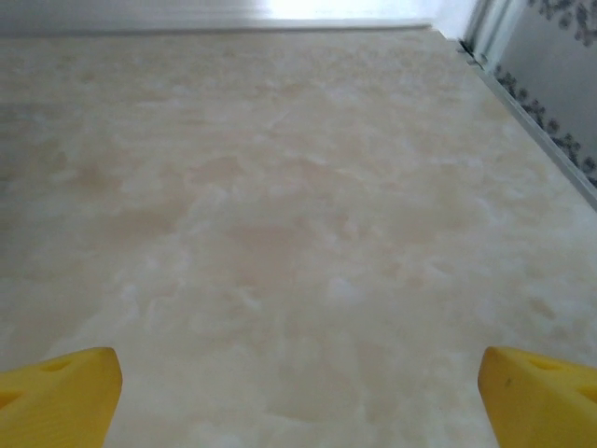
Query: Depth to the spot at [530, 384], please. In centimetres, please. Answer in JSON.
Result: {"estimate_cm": 7.5}
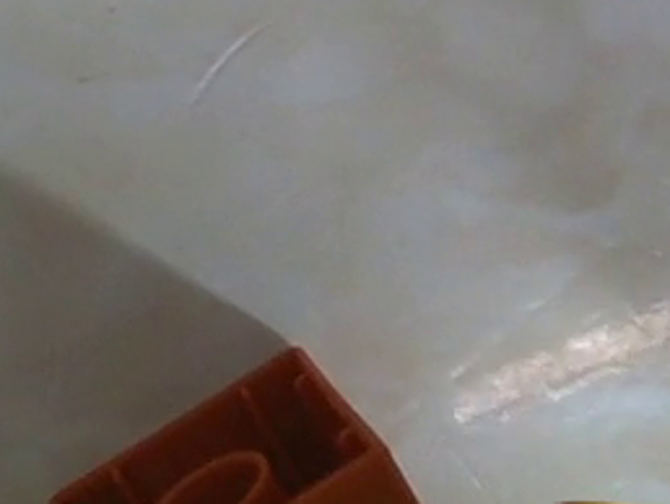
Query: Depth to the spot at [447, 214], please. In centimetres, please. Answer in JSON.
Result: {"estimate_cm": 11.5}
